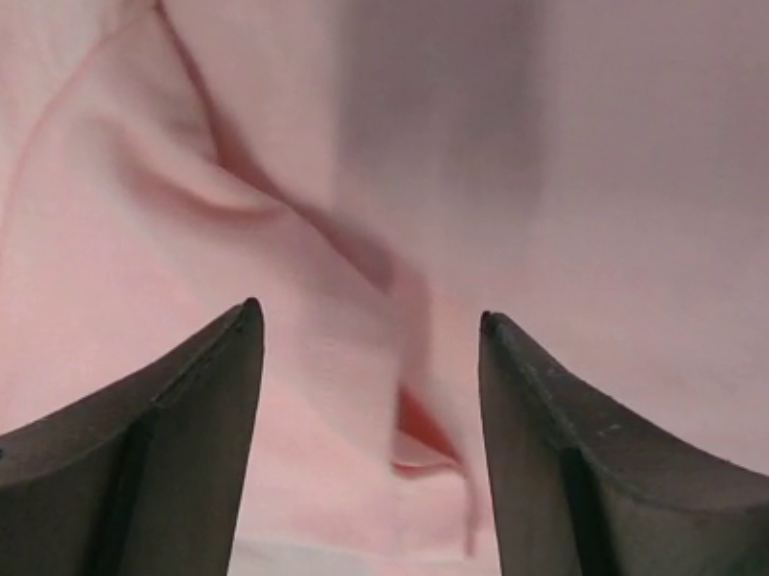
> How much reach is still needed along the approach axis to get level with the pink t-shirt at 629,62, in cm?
5.1 cm ahead.
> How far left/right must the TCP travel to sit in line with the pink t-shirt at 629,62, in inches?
Best guess: 2.2 in to the right.
